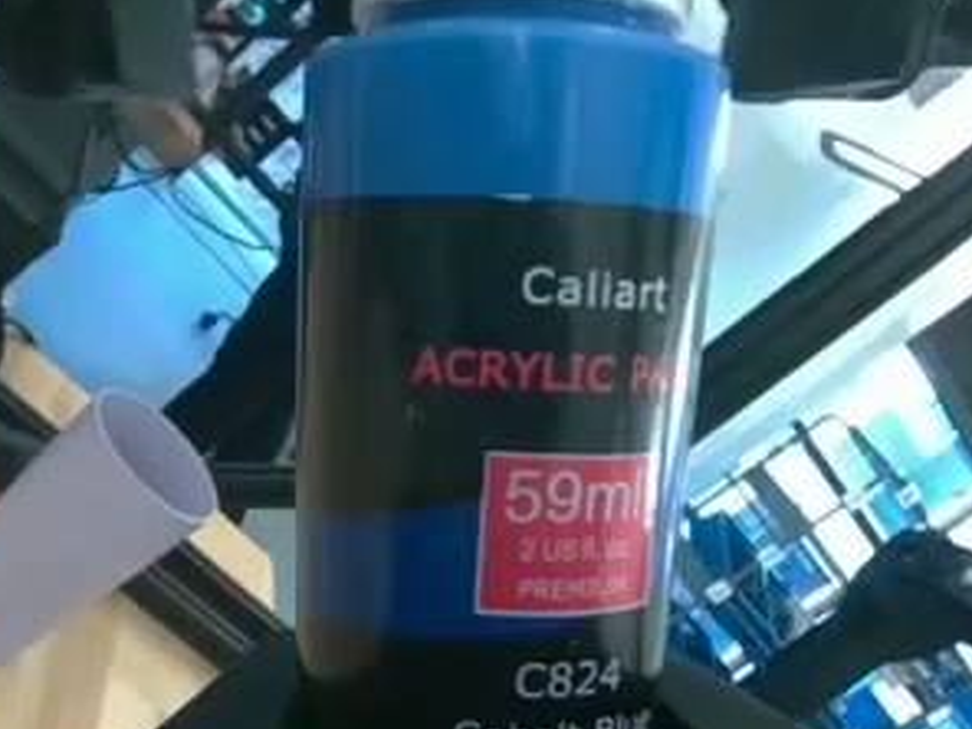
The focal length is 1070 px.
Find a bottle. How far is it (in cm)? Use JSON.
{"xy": [517, 96], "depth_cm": 7.3}
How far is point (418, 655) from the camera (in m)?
0.08
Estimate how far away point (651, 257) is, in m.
0.08
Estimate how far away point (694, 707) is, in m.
0.09
